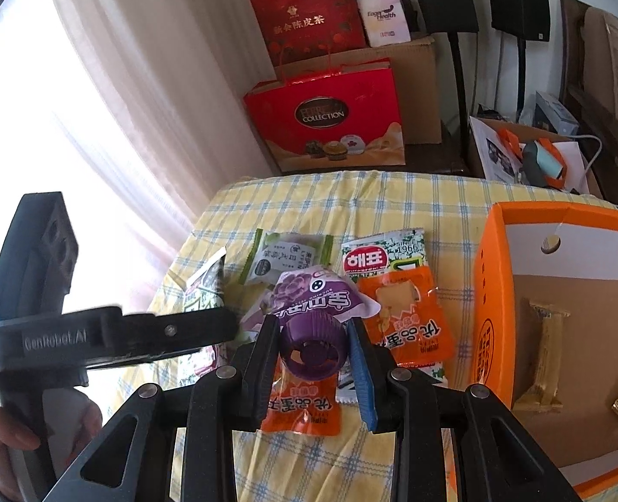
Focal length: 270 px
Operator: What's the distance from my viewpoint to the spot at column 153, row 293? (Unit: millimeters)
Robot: 476 mm.
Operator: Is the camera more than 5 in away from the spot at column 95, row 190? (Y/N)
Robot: Y.
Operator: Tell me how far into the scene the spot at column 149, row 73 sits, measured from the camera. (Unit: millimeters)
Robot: 265 mm.
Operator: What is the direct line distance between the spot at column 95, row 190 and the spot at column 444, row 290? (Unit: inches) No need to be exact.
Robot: 19 in.
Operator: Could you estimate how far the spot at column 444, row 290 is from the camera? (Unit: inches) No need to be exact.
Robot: 8 in.
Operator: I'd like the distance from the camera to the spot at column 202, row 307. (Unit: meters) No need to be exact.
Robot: 0.23 m.
